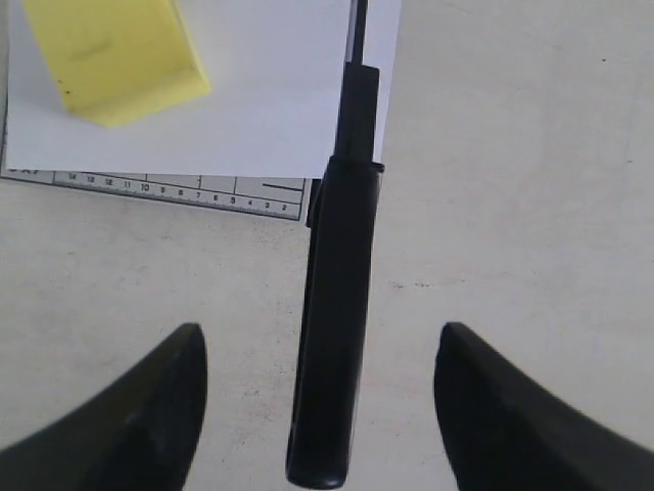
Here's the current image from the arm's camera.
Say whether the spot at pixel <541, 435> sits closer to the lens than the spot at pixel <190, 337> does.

yes

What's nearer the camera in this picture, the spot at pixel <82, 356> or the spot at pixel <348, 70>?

the spot at pixel <348, 70>

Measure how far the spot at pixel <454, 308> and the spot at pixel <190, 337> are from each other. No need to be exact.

0.27 m

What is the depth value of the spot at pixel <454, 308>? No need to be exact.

0.35 m

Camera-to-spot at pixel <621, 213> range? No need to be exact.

0.35 m

